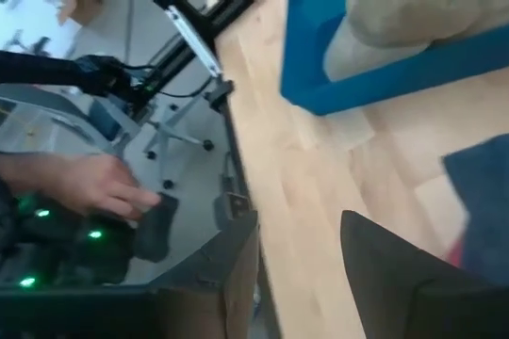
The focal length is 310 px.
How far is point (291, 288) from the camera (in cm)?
36.6
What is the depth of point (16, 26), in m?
4.222
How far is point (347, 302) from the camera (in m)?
0.322
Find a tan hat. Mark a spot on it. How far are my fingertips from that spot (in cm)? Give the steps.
Where the fingertips would meet: pixel (303, 223), depth ≈ 10.9 cm
Tan hat: pixel (392, 23), depth ≈ 25.4 cm
Forward = object depth - fingertip depth = 25.4 - 10.9 = 14.5 cm
Right of the fingertips ≈ 8.9 cm
Down from the fingertips ≈ -14.4 cm
Total distance = √(forward² + right² + down²) = √(14.5² + 8.9² + (-14.4)²) = 22.3 cm
